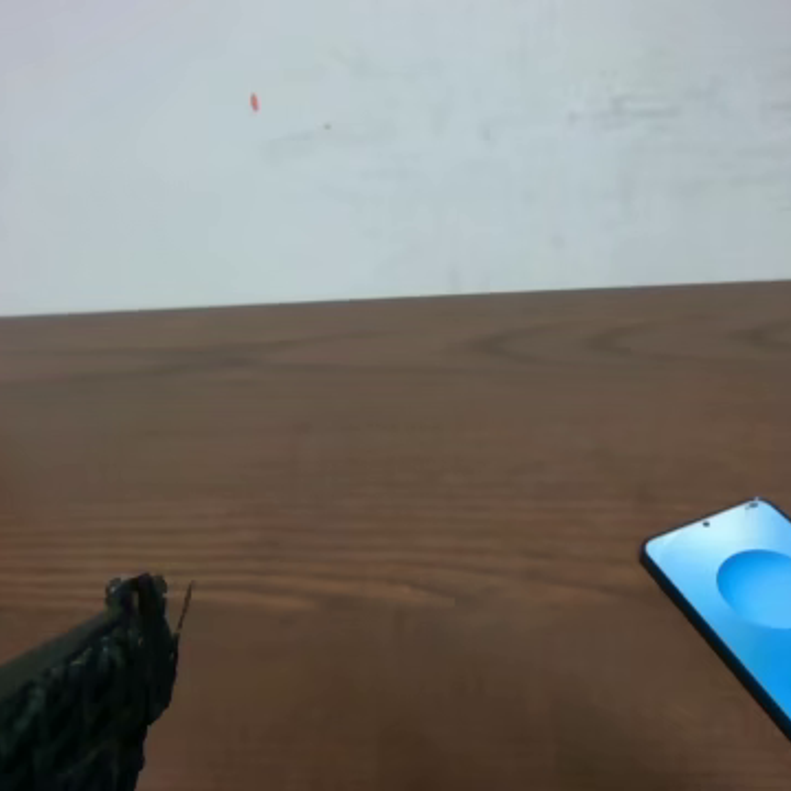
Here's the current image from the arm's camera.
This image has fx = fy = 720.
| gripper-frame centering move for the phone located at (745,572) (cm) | right by 11, then down by 14 |
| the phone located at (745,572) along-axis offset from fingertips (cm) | 18 |
